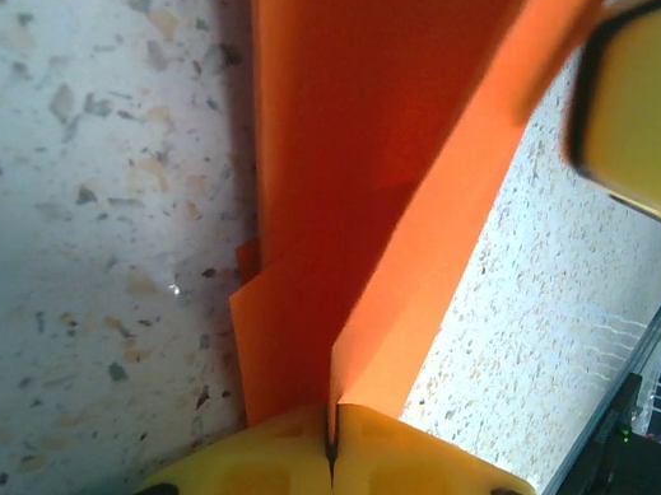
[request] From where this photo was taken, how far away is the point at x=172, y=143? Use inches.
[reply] Close to 2.4 in.
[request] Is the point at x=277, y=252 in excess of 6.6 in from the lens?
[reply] no
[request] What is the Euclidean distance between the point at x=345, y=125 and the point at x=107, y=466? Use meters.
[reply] Approximately 0.058 m.
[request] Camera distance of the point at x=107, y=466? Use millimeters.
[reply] The point at x=107, y=466 sits about 64 mm away.
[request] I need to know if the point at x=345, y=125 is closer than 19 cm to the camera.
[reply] yes
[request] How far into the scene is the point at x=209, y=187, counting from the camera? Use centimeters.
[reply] It's about 6.6 cm away.
